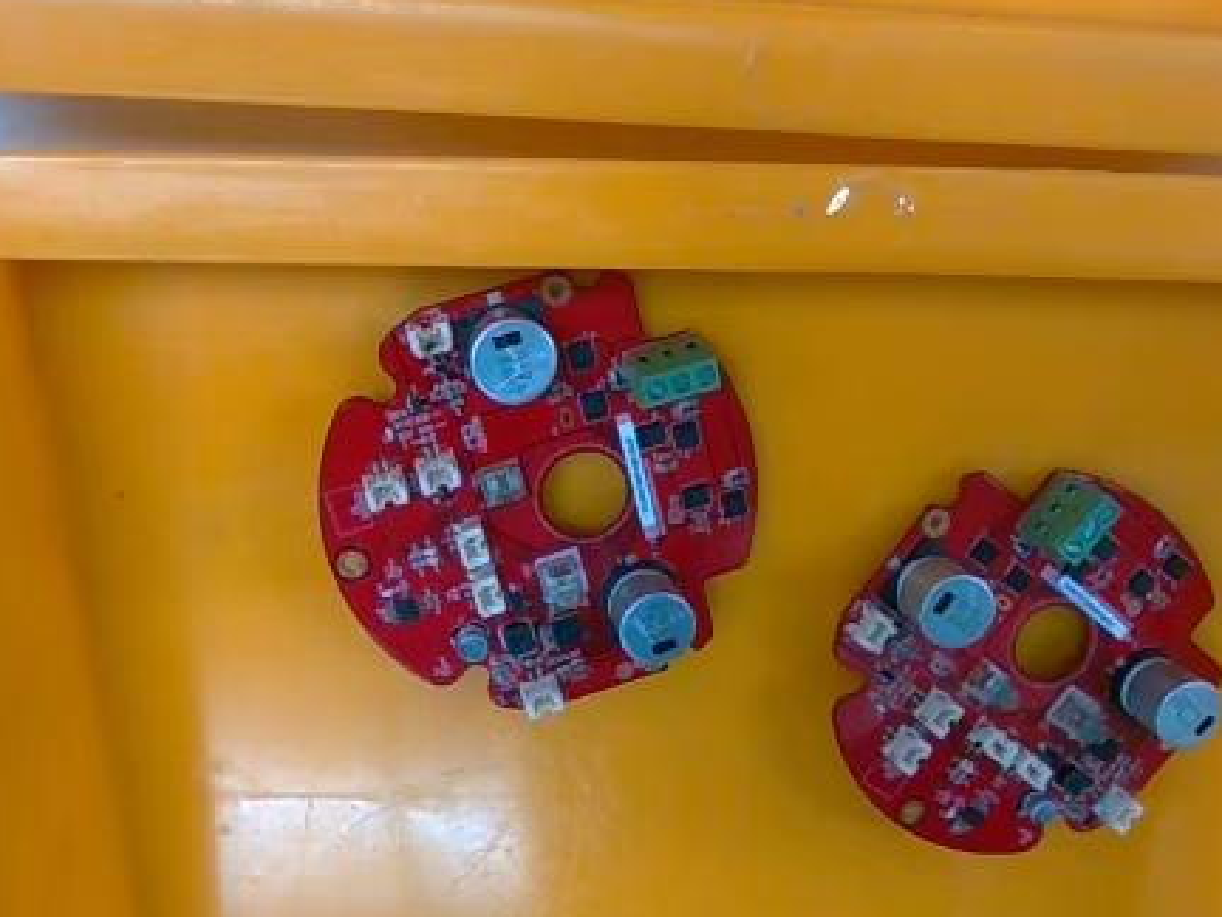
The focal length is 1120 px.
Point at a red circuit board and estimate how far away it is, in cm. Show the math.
Location: (411, 578)
Edge pixels: (332, 561), (745, 423)
Size in pixels = √((745 − 332)² + (561 − 423)²) = 435 px
Real size ≈ 9.0 cm
Depth = focal length × real size ÷ size in pixels = 1120 × 9.0 ÷ 435 = 23.2 cm
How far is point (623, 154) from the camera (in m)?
0.155
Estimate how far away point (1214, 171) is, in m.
0.158
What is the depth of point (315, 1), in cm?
14.4
